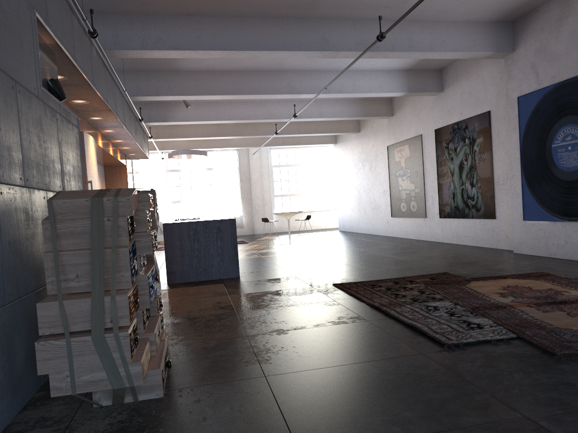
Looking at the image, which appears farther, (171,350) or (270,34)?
(270,34)

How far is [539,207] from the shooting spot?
8.18 metres

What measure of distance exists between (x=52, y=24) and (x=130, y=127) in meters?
5.74

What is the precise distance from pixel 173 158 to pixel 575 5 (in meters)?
10.2

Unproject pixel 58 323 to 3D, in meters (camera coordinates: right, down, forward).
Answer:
(-1.36, 0.52, 2.70)

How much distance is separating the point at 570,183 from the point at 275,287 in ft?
15.3

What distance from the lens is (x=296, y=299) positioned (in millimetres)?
5864

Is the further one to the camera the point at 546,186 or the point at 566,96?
the point at 546,186

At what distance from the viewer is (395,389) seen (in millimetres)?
2861

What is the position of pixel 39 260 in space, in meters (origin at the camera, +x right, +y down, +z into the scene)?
(-1.89, 0.23, 3.48)

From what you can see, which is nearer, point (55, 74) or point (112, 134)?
point (55, 74)

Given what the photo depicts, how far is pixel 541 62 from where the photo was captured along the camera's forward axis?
311 inches

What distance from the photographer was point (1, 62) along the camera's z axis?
3053mm

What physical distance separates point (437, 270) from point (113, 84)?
5.83m

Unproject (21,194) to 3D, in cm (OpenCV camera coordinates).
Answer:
(-186, -21, 322)

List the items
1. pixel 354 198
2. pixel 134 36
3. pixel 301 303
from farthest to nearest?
pixel 354 198 → pixel 134 36 → pixel 301 303

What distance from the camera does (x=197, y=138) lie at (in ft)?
52.2

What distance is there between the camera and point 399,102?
13.8 meters

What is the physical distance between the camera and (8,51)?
10.5 ft

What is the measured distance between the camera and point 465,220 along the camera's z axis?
1088 cm

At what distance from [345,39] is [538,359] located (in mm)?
6082

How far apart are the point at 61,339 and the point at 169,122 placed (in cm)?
1103

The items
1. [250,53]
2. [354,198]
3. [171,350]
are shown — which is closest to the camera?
[171,350]
